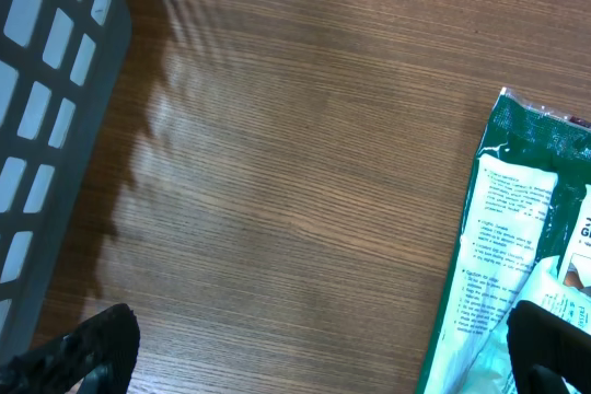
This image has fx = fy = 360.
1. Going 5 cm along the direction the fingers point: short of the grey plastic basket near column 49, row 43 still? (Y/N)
Y
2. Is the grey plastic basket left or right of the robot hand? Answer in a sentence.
For alignment with the grey plastic basket, the direction of travel is left.
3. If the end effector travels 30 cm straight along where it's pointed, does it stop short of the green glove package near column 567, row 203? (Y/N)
N
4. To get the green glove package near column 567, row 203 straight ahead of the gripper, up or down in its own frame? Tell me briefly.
You'd move down.
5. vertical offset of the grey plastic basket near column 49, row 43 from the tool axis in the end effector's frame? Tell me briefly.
The gripper should go 6.5 cm up.
